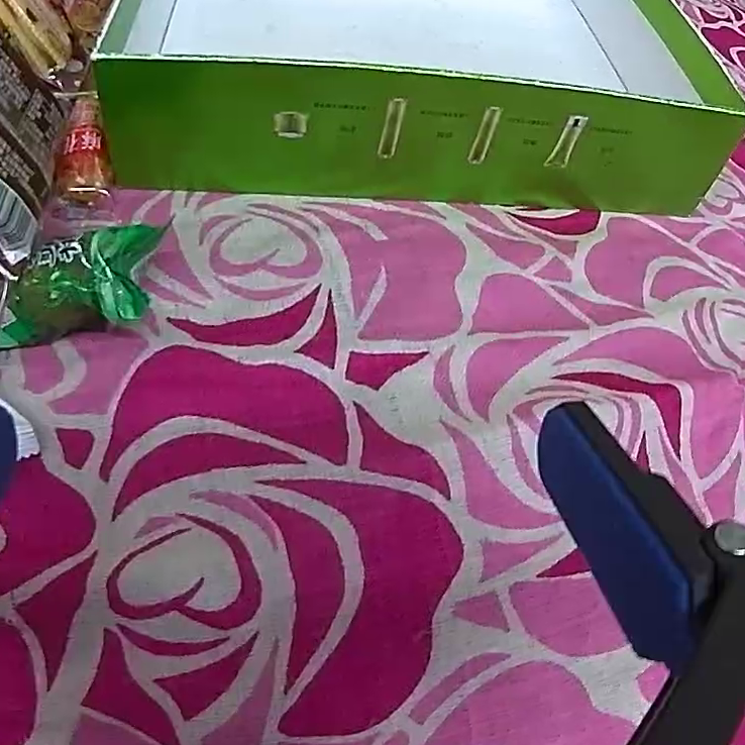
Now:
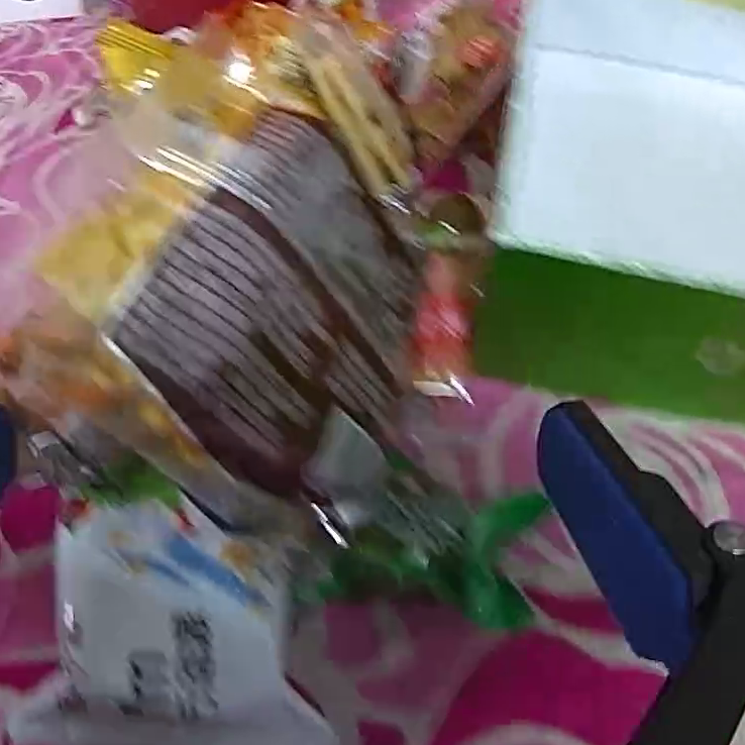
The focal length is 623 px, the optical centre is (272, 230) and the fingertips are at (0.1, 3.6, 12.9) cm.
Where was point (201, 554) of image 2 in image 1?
out of view
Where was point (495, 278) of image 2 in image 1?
[101, 92]
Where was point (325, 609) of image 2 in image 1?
[19, 353]
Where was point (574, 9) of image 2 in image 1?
out of view
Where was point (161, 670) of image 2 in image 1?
out of view
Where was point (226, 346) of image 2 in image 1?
out of view
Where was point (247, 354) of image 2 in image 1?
out of view
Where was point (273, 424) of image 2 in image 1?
out of view
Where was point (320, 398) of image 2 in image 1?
out of view
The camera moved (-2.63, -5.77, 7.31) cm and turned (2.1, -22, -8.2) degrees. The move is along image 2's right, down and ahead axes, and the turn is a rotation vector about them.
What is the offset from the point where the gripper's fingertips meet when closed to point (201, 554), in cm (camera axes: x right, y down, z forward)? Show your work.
Same point in image 1: out of view, so can't triangulate
Depth: about 13.5 cm
Right of the camera: about -1.7 cm
Down from the camera: about 7.8 cm
Offset = (right, down, depth) - fingertips = (-1.7, 7.8, 13.5) - (0.1, 3.6, 12.9) = (-1.8, 4.2, 0.6) cm
Is that point where the fingertips would close? no
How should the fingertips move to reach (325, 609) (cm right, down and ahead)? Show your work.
Same point in image 1: (19, 353)
Lens distortion: too large to triangulate
Depth: about 14.3 cm
Right of the camera: about 1.4 cm
Down from the camera: about 10.1 cm
Offset = (right, down, depth) - fingertips = (1.4, 10.1, 14.3) - (0.1, 3.6, 12.9) = (1.3, 6.5, 1.4) cm
Is that point where the fingertips would close? no
